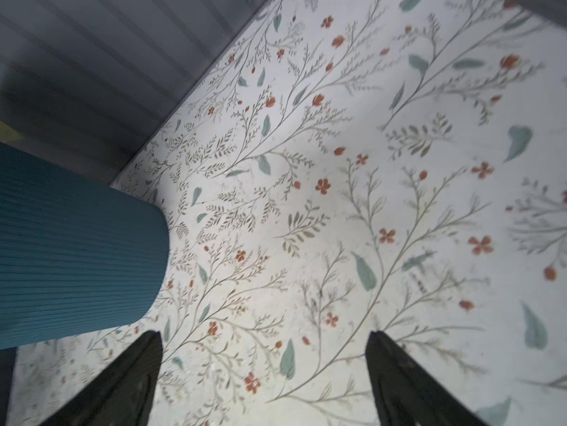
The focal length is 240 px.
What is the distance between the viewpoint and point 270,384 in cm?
24.0

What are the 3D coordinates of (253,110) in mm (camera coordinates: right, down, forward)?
(-45, -141, 345)

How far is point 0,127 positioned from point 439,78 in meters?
0.521

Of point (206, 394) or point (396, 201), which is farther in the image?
point (206, 394)

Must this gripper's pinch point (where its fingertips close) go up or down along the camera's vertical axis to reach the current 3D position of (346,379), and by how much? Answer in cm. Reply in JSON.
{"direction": "down", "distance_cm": 8.3}

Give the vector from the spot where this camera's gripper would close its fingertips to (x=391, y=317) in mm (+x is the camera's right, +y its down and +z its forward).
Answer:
(96, 32, 109)

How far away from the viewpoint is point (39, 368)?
1.654 feet

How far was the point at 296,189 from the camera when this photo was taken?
0.278 m

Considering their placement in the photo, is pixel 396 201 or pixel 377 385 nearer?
pixel 377 385

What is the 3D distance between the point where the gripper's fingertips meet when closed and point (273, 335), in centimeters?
17.2

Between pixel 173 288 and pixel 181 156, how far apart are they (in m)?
0.211

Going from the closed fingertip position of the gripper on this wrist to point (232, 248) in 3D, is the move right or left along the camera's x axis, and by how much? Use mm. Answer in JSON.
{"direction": "left", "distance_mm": 59}

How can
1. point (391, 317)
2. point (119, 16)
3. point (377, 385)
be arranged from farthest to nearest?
1. point (119, 16)
2. point (391, 317)
3. point (377, 385)

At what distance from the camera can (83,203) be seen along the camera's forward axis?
10.79 inches

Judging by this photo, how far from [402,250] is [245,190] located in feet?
0.638

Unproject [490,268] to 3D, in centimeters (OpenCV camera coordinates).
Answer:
(14.6, 3.7, 18.2)

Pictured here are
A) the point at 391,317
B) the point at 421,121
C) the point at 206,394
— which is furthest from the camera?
the point at 206,394

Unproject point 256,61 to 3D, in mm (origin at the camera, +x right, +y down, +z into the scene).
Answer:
(-44, -223, 367)

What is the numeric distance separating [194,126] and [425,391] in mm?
444

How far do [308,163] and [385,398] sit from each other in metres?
0.222

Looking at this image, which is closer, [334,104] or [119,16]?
[334,104]

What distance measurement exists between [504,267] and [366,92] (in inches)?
7.48

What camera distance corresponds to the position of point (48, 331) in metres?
0.258

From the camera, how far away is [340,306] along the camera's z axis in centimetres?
22.5

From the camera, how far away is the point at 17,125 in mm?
395

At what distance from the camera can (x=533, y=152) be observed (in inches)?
7.30

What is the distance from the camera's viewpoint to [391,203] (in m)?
0.224
